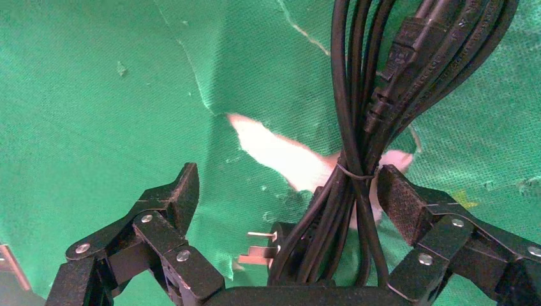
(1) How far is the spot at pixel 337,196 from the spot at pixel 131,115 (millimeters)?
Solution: 154 millimeters.
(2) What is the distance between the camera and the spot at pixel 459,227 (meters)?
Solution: 0.099 meters.
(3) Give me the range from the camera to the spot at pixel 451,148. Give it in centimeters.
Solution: 14.0 centimeters.
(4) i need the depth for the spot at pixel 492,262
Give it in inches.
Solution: 3.7 inches.
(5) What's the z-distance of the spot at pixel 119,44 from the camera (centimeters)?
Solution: 17.6 centimeters.
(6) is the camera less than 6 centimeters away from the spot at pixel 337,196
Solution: Nope.
